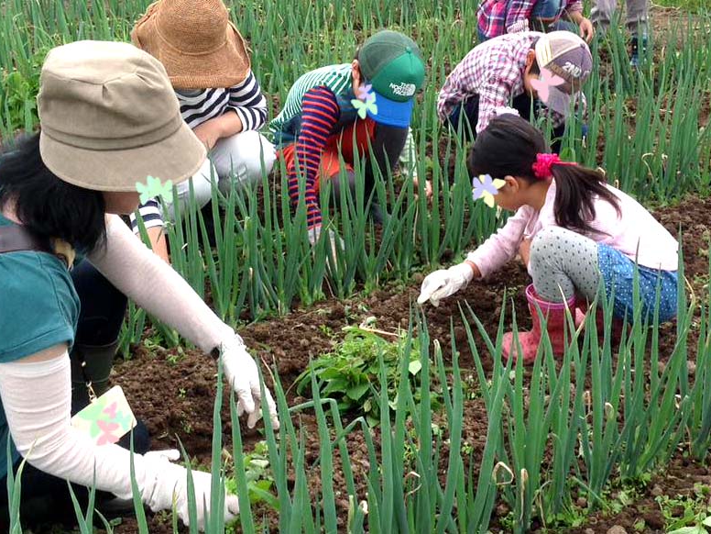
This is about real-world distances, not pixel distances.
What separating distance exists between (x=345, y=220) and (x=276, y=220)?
0.63ft

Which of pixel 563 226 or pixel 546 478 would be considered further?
pixel 563 226

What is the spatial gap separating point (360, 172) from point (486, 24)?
1.65 metres

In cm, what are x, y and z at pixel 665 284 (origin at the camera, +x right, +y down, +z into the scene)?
(73, 4, 235)

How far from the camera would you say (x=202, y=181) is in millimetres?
2818

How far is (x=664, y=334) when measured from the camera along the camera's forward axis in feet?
8.17

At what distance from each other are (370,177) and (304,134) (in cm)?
45

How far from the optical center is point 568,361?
1.59 metres

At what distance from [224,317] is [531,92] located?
1.22 metres

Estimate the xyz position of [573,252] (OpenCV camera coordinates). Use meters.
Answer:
(0.50, -0.03, 2.29)

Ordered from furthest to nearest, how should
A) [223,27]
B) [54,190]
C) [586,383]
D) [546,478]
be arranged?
[223,27], [586,383], [546,478], [54,190]

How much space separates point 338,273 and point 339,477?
847 millimetres

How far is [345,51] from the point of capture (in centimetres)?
379

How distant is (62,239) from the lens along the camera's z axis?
5.09ft

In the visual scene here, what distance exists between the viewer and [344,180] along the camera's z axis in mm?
2490

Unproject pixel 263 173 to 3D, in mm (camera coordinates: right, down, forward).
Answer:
(-239, -242, 2592)

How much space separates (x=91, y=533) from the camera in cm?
126

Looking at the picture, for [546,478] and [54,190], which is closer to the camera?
[54,190]

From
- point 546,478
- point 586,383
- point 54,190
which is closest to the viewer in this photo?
point 54,190

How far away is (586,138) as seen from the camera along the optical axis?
10.6 ft

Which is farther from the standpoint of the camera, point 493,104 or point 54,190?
point 493,104

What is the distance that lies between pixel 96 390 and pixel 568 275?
43.2 inches

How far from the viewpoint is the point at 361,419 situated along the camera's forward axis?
1386 millimetres
